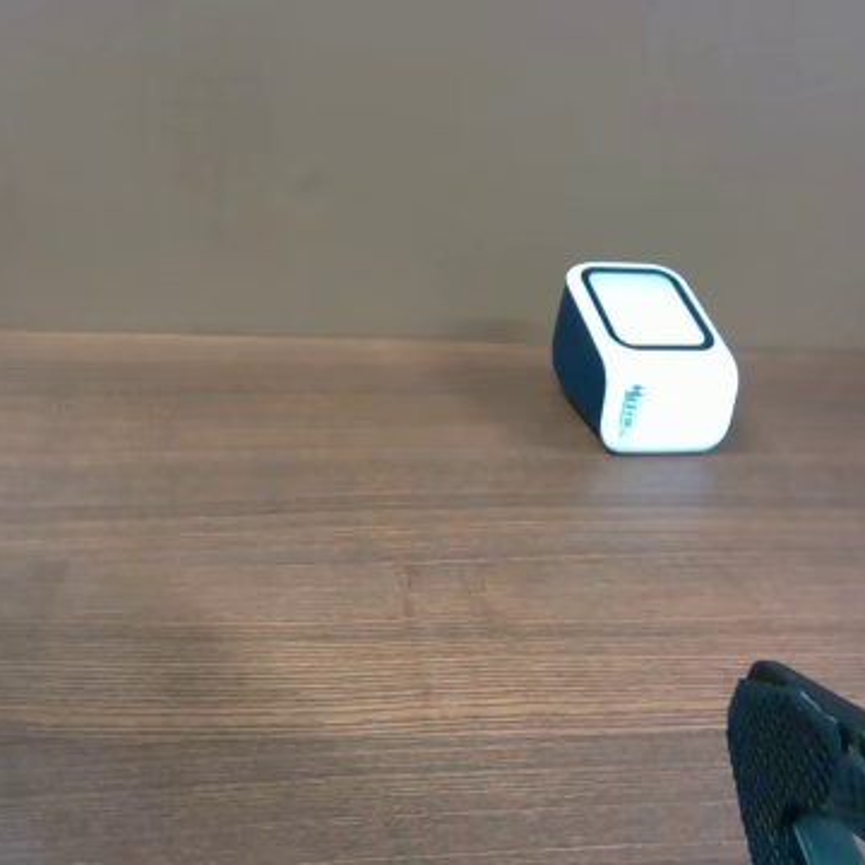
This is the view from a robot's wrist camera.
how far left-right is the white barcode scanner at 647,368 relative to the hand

Should be 18.6 cm right.

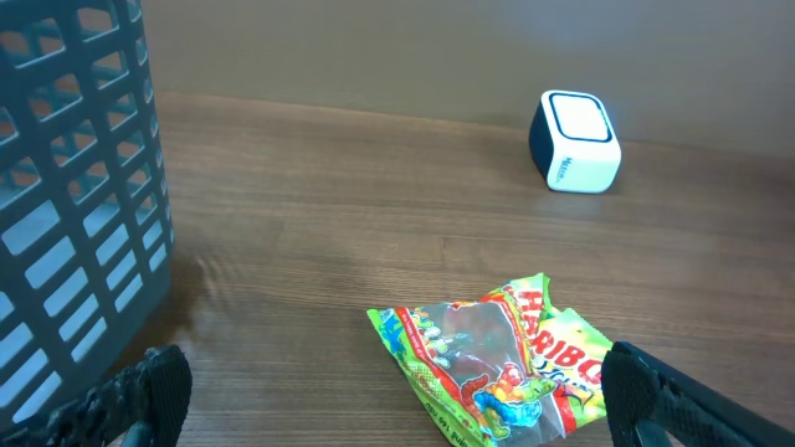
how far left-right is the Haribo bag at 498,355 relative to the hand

Should be 6.7 cm right.

